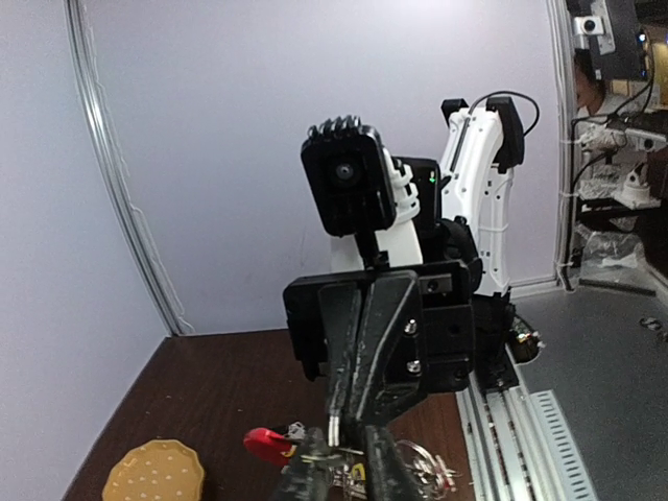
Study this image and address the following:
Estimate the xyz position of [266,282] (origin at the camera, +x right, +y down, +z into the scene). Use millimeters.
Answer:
(-185, 51, 825)

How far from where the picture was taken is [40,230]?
505mm

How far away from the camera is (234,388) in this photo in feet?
2.107

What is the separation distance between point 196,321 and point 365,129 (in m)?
0.897

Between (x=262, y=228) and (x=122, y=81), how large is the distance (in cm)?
49.1

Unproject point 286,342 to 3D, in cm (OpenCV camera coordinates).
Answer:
(-12.7, 18.0, 75.0)

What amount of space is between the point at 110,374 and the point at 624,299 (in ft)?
3.791

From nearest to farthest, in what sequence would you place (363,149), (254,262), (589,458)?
1. (363,149)
2. (589,458)
3. (254,262)

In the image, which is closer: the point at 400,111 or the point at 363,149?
the point at 363,149

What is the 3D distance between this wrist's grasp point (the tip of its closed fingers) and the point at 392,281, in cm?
8.3

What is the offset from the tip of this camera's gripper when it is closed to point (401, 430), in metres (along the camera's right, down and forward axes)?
(0.087, 0.208, 0.399)

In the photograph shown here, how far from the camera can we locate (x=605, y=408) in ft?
1.340

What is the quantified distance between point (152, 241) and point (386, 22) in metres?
0.736

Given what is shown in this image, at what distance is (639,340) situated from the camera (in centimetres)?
49.6

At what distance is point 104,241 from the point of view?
69.0 centimetres

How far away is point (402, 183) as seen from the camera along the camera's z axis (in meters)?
0.171

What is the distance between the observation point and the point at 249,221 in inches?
29.89

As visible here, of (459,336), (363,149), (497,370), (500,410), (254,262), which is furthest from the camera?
(254,262)

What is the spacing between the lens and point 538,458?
382mm

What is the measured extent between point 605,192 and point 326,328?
4.599 feet

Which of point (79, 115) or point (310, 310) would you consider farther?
point (79, 115)

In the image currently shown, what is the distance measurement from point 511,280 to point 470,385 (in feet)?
1.104

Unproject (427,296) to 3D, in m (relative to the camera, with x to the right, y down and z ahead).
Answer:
(0.044, 0.019, 0.183)

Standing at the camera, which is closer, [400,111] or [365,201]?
[365,201]

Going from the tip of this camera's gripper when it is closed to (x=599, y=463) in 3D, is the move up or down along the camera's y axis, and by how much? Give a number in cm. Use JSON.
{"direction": "down", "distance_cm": 22.6}

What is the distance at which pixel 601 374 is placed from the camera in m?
0.468

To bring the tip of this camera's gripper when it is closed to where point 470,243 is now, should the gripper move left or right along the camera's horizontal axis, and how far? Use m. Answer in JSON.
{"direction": "right", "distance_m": 0.112}
